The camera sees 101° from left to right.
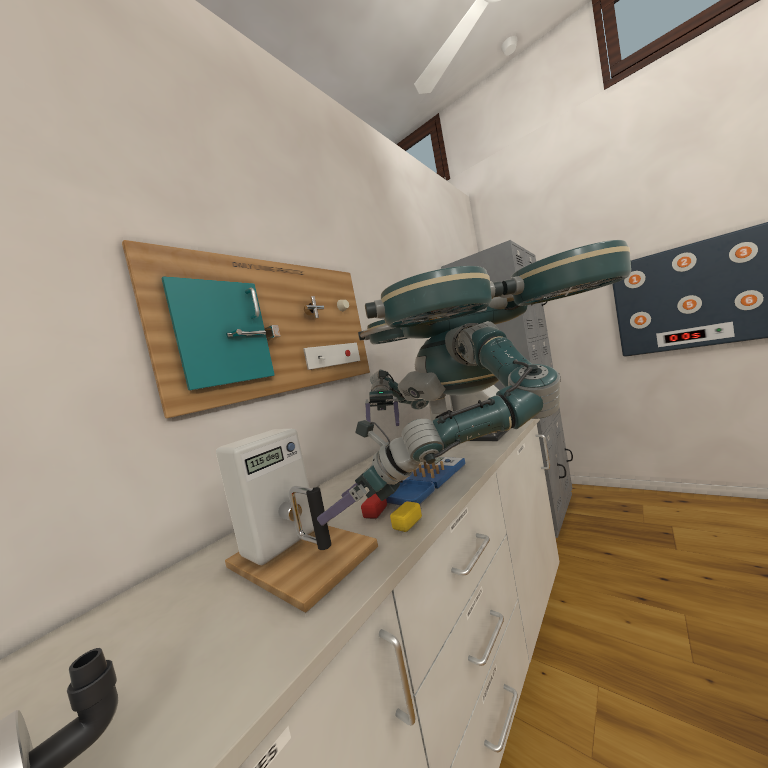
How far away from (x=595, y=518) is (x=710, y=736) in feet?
3.946

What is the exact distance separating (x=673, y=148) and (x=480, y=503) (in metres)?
2.473

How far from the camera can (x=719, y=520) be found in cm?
179.5

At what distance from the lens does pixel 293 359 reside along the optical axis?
110.4 cm

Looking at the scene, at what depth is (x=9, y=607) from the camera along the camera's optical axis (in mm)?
586

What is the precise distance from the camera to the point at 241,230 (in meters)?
1.027

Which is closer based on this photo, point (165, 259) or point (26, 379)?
point (26, 379)

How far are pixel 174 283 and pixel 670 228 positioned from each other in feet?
8.804

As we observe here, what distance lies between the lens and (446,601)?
0.753m

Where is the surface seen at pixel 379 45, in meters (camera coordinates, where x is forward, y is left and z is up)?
(2.015, 0.029, 2.172)

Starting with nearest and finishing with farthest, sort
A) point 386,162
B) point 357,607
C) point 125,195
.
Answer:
point 357,607
point 125,195
point 386,162

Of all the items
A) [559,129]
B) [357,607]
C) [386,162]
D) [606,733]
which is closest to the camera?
[357,607]

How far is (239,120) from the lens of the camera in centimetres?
106.5

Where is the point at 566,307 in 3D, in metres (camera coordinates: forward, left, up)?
(2.363, -1.373, 0.575)

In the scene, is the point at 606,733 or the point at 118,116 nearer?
the point at 118,116

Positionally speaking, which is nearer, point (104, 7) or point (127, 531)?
point (127, 531)

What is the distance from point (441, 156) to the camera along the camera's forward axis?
8.963 feet

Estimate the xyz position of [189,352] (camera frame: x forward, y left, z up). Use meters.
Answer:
(0.834, 0.516, 0.084)

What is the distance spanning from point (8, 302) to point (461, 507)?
109.0 centimetres

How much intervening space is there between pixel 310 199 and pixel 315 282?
1.179ft

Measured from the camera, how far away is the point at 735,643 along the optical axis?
3.767 ft

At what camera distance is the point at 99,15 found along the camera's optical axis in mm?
793

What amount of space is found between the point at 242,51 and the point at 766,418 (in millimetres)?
3157
